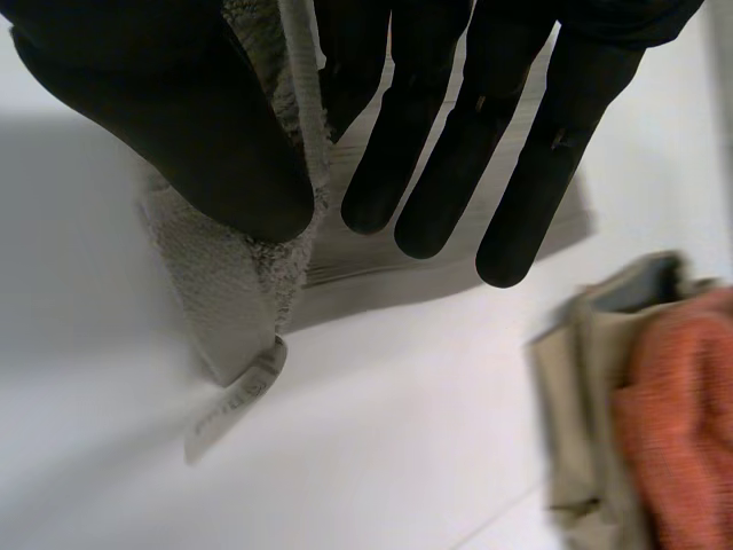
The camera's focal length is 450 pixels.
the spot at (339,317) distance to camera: 8.3 inches
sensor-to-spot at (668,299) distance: 14.3 inches
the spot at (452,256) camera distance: 10.1 inches
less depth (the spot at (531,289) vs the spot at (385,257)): The spot at (385,257)
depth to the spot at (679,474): 8.8 inches
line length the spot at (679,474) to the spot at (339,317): 7.4 inches
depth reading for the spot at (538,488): 10.9 inches
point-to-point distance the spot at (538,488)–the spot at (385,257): 7.0 inches
